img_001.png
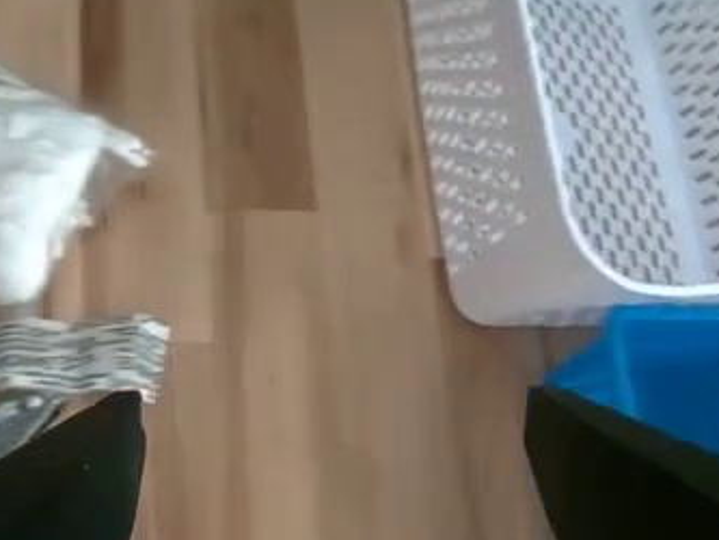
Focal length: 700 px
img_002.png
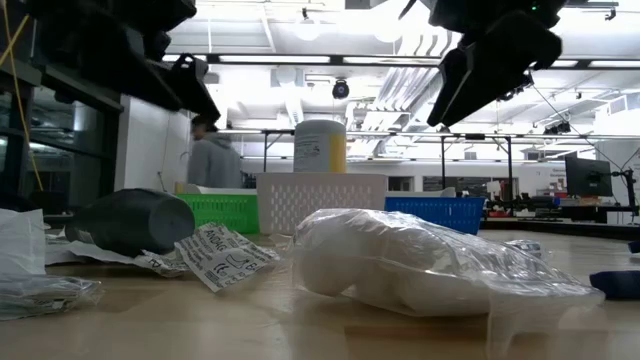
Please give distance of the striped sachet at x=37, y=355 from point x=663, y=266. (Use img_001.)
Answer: About 262 mm apart.
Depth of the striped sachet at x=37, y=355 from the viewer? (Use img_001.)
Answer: 206 mm from the camera.
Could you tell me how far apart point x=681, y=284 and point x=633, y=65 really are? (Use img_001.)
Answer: I get 110 mm.
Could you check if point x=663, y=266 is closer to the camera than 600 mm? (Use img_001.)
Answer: Yes.
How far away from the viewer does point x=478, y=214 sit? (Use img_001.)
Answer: 251 mm, roughly.
